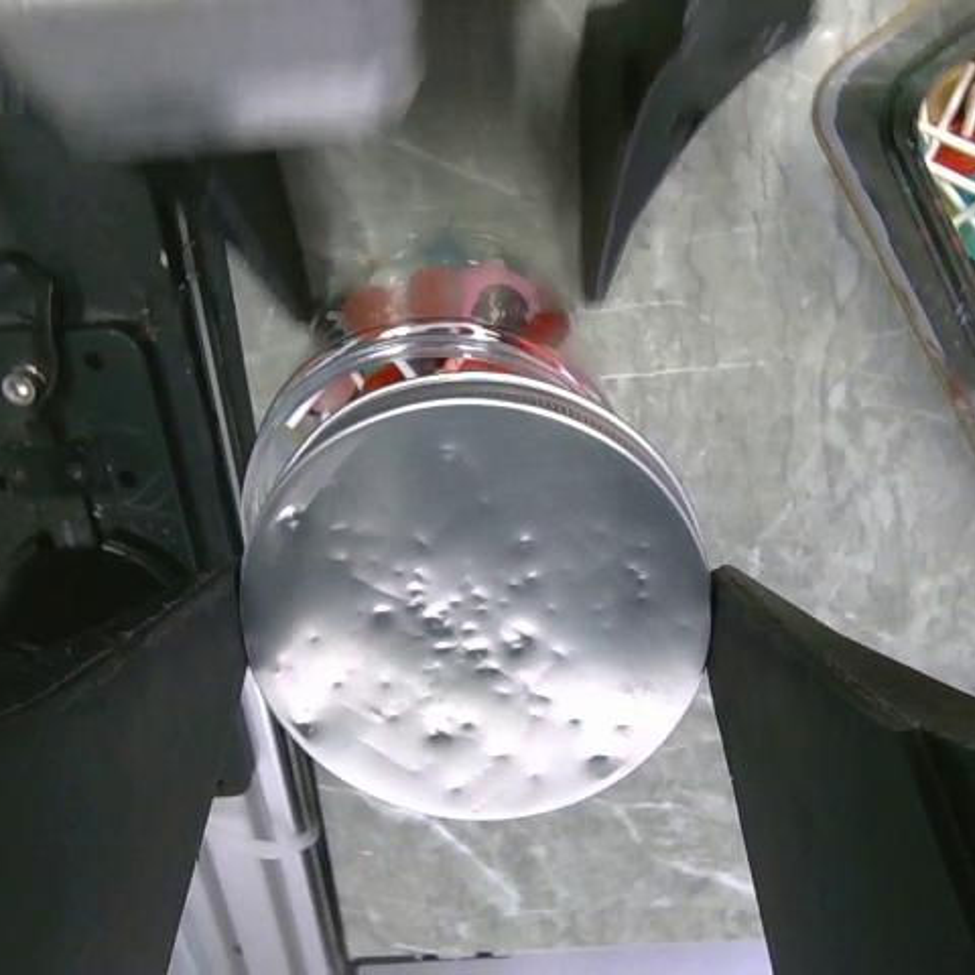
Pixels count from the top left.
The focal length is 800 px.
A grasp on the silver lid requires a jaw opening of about 3.1 in.
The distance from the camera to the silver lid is 5.3 in.
